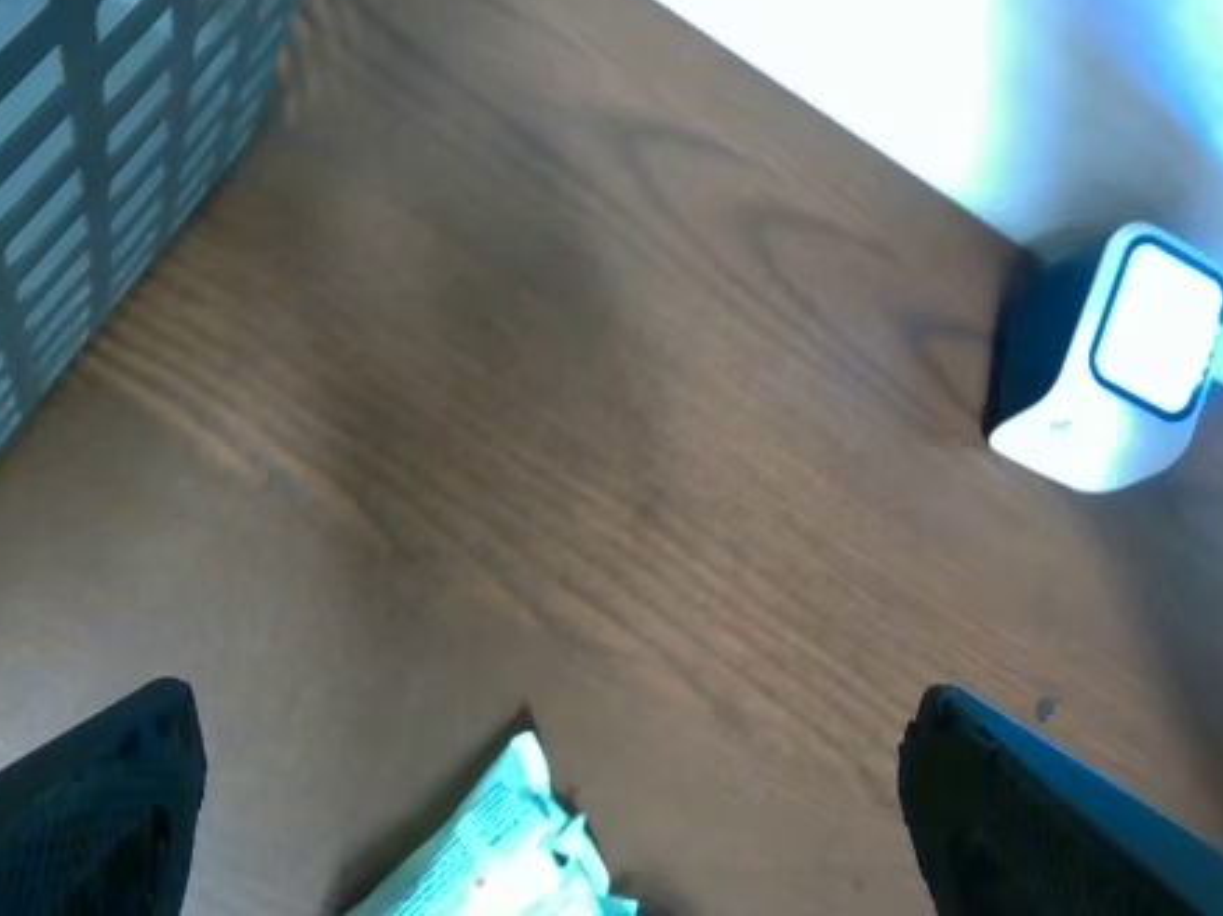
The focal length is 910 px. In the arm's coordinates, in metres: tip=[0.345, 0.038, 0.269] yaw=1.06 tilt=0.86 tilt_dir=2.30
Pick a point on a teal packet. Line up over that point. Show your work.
Teal packet: at (509, 861)
Going straight down, the gripper lands at: (275, 733)
Error right in the image ≈ 0.084 m
Error up in the image ≈ -0.044 m
Image right, in the arm's axes = (cos(yaw), sin(yaw)) = (cos(1.06), sin(1.06)) = (0.489, 0.872)
Image up, in the arm's axes = (-sin(yaw), cos(yaw)) = (-0.872, 0.489)
Move = error right × image right + error up × image up = 0.084 × (0.489, 0.872) + (-0.044) × (-0.872, 0.489) = (0.079, 0.052) m
Target = tip + move = (0.345, 0.038) + (0.079, 0.052) = (0.424, 0.090) m
Distance to move = √(0.079² + 0.052²) = 0.095 m
Already lined up (within 0.02 m)? 0.095 ≥ 0.02, so no
